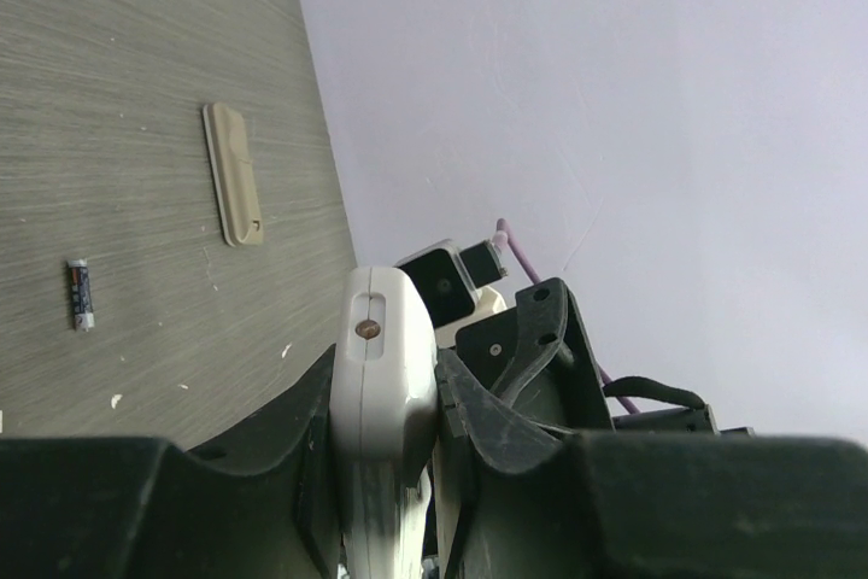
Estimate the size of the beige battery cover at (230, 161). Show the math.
Physical size ~ 13.2 cm
Edge pixels: (220, 103), (245, 244)
Size in pixels = sqrt((245 - 220)**2 + (244 - 103)**2) = 143 px
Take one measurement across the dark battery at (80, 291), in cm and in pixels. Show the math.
Physical size ~ 4.2 cm
Edge pixels: (77, 260), (85, 331)
Size in pixels = sqrt((85 - 77)**2 + (331 - 260)**2) = 71 px
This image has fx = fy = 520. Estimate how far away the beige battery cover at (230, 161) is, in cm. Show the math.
Distance = focal length * physical size / size in pixels = 520 * 13.2 / 143 = 48.0 cm
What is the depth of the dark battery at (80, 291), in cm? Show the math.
Distance = focal length * physical size / size in pixels = 520 * 4.2 / 71 = 30.8 cm
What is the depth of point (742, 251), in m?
0.719
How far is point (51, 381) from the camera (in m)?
0.288
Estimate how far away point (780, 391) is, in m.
0.750
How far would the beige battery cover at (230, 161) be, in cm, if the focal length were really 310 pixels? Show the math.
Distance = focal length * physical size / size in pixels = 310 * 13.2 / 143 = 28.6 cm
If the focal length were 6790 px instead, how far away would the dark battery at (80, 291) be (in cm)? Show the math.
Distance = focal length * physical size / size in pixels = 6790 * 4.2 / 71 = 401.7 cm
